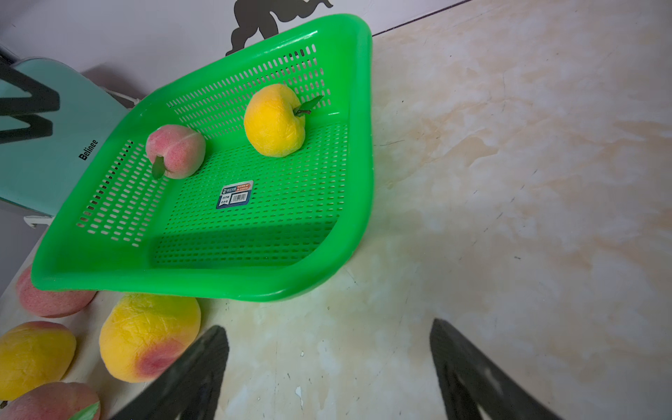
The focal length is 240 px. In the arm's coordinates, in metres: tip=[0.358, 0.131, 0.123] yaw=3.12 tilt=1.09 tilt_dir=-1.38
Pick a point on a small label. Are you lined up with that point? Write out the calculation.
Small label: at (236, 193)
Spot straight below the gripper: (384, 354)
Gap right in the image ≈ -0.175 m
Gap up in the image ≈ 0.175 m
Image right, in the arm's axes = (cos(yaw), sin(yaw)) = (cos(3.12), sin(3.12)) = (-1.000, 0.022)
Image up, in the arm's axes = (-sin(yaw), cos(yaw)) = (-0.022, -1.000)
Move = gap right · image right + gap up · image up = -0.175 · (-1.000, 0.022) + 0.175 · (-0.022, -1.000) = (0.171, -0.179) m
New position = tip + move = (0.358, 0.131) + (0.171, -0.179) = (0.529, -0.048) m
Distance to move = √(0.171² + (-0.179)²) = 0.248 m
Lined up (within 0.02 m)? 0.248 ≥ 0.02, so no
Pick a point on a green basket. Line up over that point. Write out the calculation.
Green basket: at (141, 233)
Spot straight below the gripper: (384, 354)
Gap right in the image ≈ -0.316 m
Gap up in the image ≈ 0.135 m
Image right, in the arm's axes = (cos(yaw), sin(yaw)) = (cos(3.12), sin(3.12)) = (-1.000, 0.022)
Image up, in the arm's axes = (-sin(yaw), cos(yaw)) = (-0.022, -1.000)
Move = gap right · image right + gap up · image up = -0.316 · (-1.000, 0.022) + 0.135 · (-0.022, -1.000) = (0.313, -0.142) m
New position = tip + move = (0.358, 0.131) + (0.313, -0.142) = (0.671, -0.011) m
Distance to move = √(0.313² + (-0.142)²) = 0.344 m
Lined up before the move (within 0.02 m)? 0.344 ≥ 0.02, so no
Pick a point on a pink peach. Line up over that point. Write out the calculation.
Pink peach: at (178, 143)
Spot straight below the gripper: (384, 354)
Gap right in the image ≈ -0.252 m
Gap up in the image ≈ 0.242 m
Image right, in the arm's axes = (cos(yaw), sin(yaw)) = (cos(3.12), sin(3.12)) = (-1.000, 0.022)
Image up, in the arm's axes = (-sin(yaw), cos(yaw)) = (-0.022, -1.000)
Move = gap right · image right + gap up · image up = -0.252 · (-1.000, 0.022) + 0.242 · (-0.022, -1.000) = (0.247, -0.248) m
New position = tip + move = (0.358, 0.131) + (0.247, -0.248) = (0.605, -0.117) m
Distance to move = √(0.247² + (-0.248)²) = 0.350 m
Lined up before the move (within 0.02 m)? 0.350 ≥ 0.02, so no
